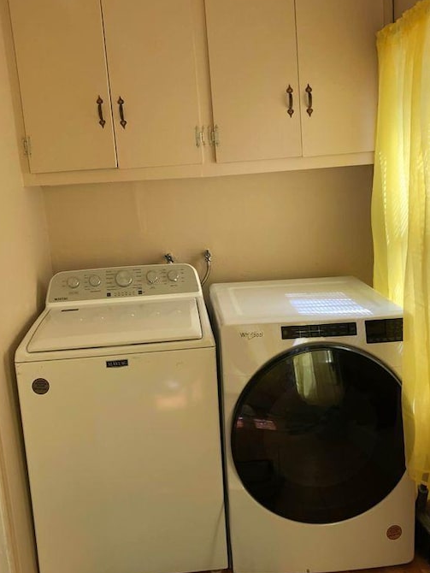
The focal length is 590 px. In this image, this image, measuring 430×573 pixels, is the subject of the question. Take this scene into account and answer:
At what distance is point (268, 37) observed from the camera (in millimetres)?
2164

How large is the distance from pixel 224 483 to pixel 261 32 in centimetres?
163

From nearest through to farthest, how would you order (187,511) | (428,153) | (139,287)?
1. (428,153)
2. (187,511)
3. (139,287)

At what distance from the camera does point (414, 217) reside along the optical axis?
1805mm

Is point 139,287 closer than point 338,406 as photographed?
No

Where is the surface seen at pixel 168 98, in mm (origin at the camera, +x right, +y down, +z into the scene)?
(-173, -703, 2193)

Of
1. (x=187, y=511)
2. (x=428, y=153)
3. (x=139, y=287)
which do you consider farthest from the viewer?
(x=139, y=287)

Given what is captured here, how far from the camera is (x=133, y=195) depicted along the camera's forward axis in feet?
8.26

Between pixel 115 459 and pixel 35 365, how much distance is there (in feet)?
1.36

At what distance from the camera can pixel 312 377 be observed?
6.34ft

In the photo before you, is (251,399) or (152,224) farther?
(152,224)

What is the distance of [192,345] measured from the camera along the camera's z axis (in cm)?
192

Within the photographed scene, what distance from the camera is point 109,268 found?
2.43 meters

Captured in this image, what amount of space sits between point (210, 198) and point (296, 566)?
1.46 meters

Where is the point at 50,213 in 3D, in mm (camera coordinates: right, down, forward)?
(-706, -313, 2515)

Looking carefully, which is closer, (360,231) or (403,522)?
(403,522)

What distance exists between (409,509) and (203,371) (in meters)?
0.87

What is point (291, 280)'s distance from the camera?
2517mm

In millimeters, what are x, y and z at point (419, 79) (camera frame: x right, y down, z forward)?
(603, -612, 1725)

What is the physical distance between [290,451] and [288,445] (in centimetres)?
2

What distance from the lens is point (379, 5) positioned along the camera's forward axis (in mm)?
2173

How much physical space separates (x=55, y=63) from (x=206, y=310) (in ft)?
3.50

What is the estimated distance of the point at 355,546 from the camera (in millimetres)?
2065
